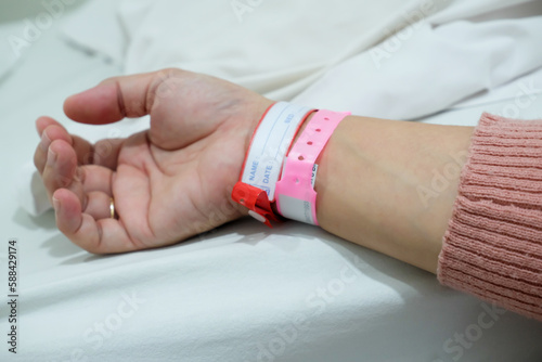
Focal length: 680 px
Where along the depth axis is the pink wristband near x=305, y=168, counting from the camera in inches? 13.1 inches
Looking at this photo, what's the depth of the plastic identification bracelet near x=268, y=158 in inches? 13.4 inches
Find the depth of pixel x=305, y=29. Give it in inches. 16.6 inches
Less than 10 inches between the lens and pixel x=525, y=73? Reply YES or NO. NO
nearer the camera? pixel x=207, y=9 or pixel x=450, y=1 pixel x=450, y=1
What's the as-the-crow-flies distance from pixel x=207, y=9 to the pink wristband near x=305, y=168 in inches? 7.2 inches
